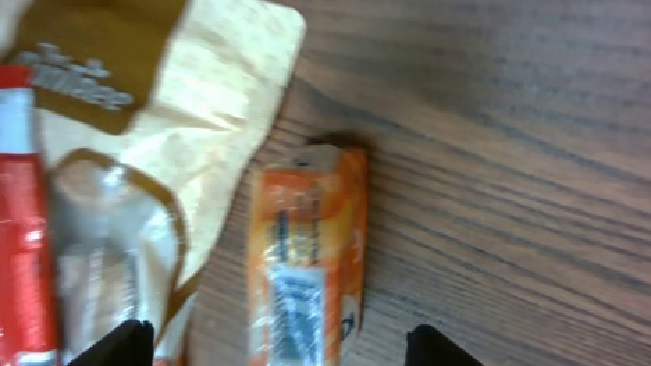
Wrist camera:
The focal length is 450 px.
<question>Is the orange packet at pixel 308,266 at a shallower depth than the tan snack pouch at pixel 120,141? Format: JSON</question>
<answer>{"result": true}</answer>
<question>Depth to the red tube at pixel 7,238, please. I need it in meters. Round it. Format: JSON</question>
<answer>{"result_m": 0.17}</answer>
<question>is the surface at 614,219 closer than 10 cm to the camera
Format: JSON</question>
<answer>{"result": false}</answer>
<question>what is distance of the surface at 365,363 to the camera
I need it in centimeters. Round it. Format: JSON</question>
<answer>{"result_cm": 18}</answer>
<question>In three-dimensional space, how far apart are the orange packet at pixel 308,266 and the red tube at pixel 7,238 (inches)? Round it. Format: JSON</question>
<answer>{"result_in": 5}</answer>
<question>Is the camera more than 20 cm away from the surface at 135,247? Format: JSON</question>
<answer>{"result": false}</answer>
